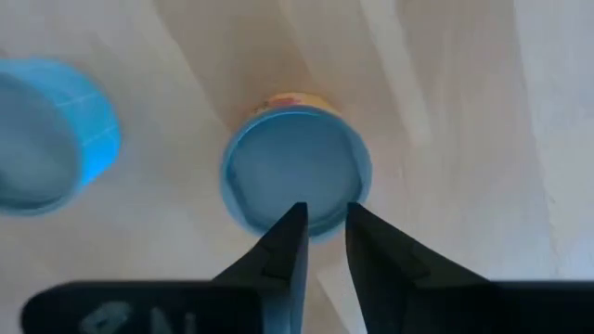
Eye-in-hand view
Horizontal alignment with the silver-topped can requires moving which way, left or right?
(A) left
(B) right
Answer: (A)
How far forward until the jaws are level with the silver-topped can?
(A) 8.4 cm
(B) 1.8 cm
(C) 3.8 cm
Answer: (C)
